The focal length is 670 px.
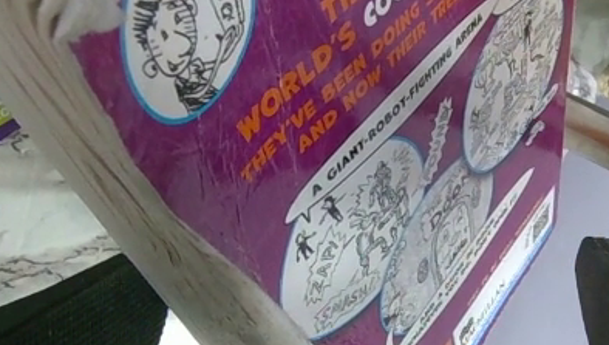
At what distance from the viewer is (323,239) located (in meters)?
0.121

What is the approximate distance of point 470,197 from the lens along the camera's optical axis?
0.546 feet

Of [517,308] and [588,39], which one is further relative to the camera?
[517,308]

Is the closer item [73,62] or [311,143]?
[73,62]

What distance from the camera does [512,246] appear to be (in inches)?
8.22

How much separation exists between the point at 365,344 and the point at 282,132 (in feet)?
0.228

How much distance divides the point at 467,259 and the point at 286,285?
8.0cm

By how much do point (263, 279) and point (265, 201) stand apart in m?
0.015

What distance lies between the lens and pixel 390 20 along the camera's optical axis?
0.111 meters

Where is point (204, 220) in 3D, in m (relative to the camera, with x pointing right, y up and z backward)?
(-0.013, -0.007, -0.096)

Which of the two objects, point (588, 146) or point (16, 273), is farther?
point (588, 146)

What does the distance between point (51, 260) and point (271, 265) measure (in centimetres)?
15.3

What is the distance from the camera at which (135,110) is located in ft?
0.261

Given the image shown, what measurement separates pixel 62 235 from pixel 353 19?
6.68 inches

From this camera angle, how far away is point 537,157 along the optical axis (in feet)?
0.642

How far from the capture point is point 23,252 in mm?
234

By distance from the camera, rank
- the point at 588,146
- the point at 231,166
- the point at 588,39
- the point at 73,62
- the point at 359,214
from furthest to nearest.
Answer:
the point at 588,39 > the point at 588,146 > the point at 359,214 > the point at 231,166 > the point at 73,62

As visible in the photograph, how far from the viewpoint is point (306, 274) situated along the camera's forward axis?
121 mm

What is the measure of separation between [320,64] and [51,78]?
3.9cm

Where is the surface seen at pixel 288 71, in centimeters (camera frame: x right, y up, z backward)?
(-0.2, 1.4, -9.7)

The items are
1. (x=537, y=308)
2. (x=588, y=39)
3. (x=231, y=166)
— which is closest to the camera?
(x=231, y=166)

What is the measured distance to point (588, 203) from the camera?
1.907ft

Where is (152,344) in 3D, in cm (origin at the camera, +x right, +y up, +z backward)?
(-3.0, -3.5, -14.3)
